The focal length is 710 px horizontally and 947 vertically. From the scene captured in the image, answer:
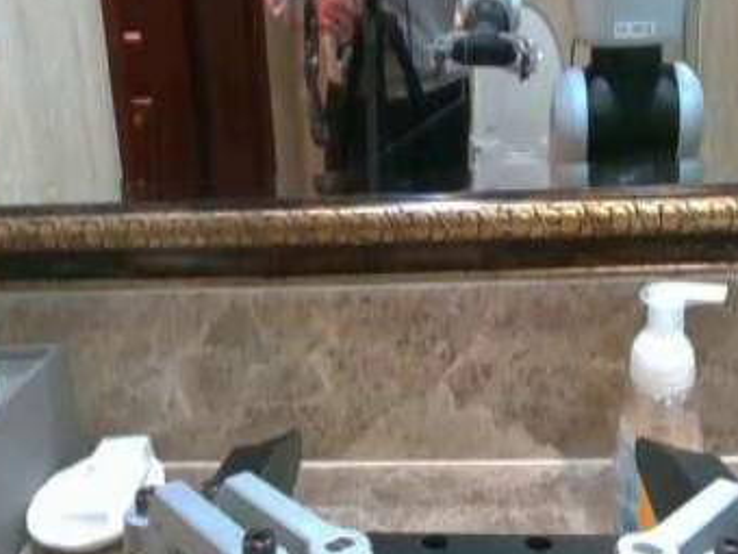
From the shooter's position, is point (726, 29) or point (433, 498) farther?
point (726, 29)

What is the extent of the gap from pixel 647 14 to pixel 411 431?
0.577 m

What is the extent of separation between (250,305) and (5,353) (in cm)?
16.2

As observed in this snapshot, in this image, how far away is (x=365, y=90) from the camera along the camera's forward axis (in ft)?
3.785

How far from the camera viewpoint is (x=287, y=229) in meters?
0.431

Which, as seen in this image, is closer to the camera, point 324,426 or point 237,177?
point 324,426

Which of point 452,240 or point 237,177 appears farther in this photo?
point 237,177

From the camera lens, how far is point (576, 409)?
0.429 metres

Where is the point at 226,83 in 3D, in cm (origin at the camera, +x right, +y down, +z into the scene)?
(-28.5, -29.7, 143.8)

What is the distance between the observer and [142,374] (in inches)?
18.58

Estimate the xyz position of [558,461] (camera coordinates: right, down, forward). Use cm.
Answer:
(12.0, 8.6, 43.5)

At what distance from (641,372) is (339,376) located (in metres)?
0.189

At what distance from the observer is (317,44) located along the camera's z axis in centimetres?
118.0

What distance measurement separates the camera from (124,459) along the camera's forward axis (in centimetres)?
44.9

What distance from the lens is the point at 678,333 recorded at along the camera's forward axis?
336mm

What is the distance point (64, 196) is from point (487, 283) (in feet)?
1.876

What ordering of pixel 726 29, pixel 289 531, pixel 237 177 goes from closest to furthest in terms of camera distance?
pixel 289 531 → pixel 237 177 → pixel 726 29

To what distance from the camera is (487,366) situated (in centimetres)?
43.3

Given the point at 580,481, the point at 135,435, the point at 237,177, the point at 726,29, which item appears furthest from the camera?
the point at 726,29

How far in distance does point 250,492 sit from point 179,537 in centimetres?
1.4

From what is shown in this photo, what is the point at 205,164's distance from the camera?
147.5 cm

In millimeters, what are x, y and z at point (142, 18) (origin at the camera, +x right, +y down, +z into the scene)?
(-435, -377, 1377)

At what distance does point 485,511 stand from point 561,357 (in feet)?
0.273
